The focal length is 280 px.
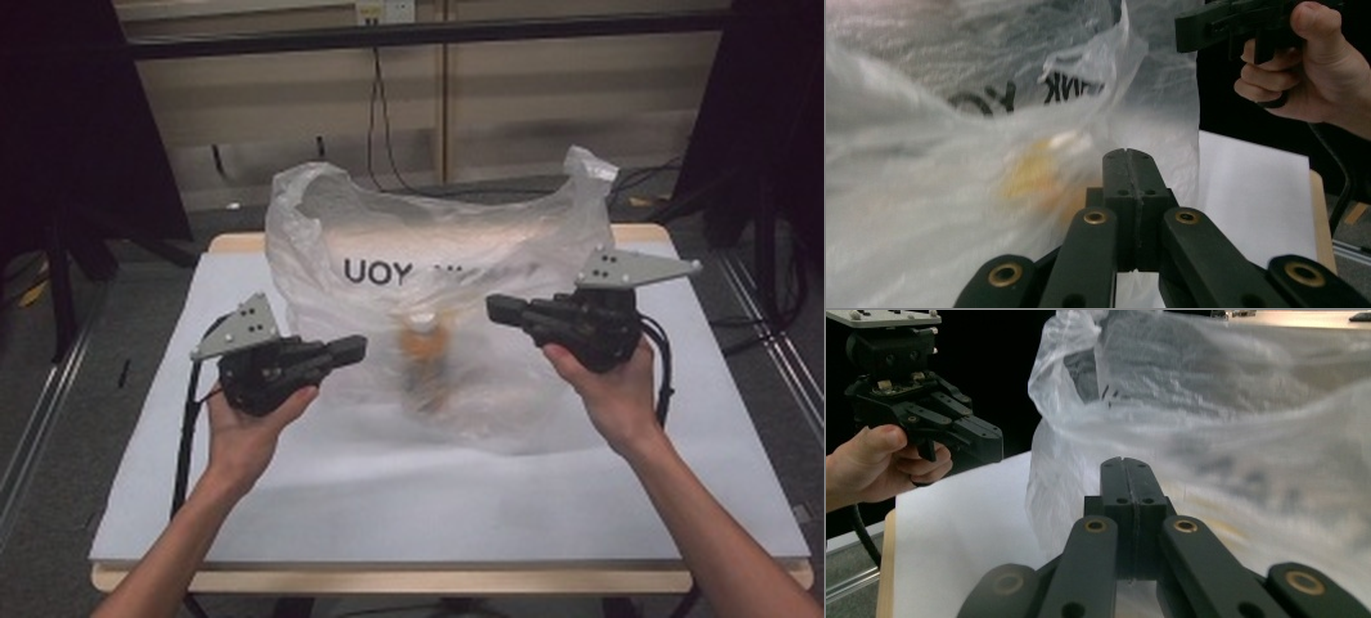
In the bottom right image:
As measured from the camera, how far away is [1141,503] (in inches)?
3.14

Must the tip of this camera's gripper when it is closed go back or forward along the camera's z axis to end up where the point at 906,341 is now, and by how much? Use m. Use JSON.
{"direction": "forward", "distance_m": 0.113}

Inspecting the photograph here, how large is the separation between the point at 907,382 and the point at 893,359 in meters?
0.020

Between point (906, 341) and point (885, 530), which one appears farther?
point (885, 530)

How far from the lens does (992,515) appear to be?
433 millimetres

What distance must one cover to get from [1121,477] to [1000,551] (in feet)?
1.064

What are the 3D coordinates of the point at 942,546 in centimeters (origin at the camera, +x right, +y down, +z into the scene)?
(-21.6, 11.6, 38.6)

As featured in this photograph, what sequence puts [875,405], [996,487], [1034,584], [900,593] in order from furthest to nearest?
1. [996,487]
2. [900,593]
3. [875,405]
4. [1034,584]

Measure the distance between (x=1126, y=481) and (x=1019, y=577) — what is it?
0.050 meters

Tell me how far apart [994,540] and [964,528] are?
6.0cm

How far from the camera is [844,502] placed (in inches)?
10.61

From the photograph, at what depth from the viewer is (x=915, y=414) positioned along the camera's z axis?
215 mm

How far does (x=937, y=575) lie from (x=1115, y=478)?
0.350 m

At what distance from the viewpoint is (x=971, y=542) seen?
0.387 m

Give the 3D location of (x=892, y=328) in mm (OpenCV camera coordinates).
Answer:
(-166, -109, 224)

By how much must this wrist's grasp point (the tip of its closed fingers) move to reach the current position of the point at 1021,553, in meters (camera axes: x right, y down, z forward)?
(-0.108, 0.111, 0.253)

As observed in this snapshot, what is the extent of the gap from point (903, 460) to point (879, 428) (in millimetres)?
53

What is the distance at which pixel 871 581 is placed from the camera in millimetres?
1292

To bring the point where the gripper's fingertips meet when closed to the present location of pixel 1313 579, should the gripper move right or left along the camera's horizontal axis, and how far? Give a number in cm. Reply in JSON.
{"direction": "right", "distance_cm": 3.2}

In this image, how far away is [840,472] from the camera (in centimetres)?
24.2

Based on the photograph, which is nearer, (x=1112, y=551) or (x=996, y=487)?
(x=1112, y=551)

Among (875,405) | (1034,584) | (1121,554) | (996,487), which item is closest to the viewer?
(1034,584)

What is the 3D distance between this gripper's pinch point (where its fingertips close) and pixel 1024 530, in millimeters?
322

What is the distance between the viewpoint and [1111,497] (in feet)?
0.276

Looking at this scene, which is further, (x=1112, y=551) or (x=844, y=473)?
(x=844, y=473)

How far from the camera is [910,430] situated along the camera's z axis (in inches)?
8.34

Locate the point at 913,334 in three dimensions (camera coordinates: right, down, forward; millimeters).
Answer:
(-154, -108, 232)
